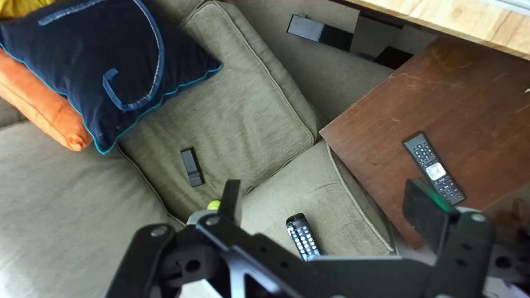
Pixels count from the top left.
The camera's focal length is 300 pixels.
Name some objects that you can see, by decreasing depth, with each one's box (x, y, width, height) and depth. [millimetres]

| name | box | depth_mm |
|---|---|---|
| small black plastic device | [181, 147, 24, 40] | 1031 |
| gray fabric sofa | [0, 0, 392, 298] | 807 |
| orange pillow | [0, 49, 93, 102] | 798 |
| dark blue pillow | [0, 0, 222, 154] | 774 |
| black remote control | [404, 132, 61, 73] | 727 |
| black remote control | [286, 213, 35, 48] | 675 |
| light wooden desk | [333, 0, 197, 60] | 484 |

